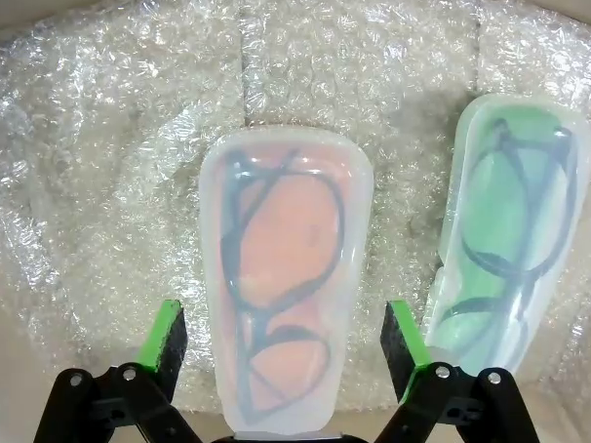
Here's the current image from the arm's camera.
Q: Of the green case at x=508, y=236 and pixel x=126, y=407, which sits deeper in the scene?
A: the green case at x=508, y=236
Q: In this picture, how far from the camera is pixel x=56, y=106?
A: ~13.4 centimetres
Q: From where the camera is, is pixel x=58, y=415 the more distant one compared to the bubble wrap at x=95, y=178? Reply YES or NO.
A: NO
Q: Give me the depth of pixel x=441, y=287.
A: ~15.9 centimetres
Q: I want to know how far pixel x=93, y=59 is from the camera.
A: ~12.4 centimetres
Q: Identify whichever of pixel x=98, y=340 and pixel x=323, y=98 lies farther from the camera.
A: pixel x=98, y=340
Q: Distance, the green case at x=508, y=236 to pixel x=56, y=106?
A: ~21.5 centimetres
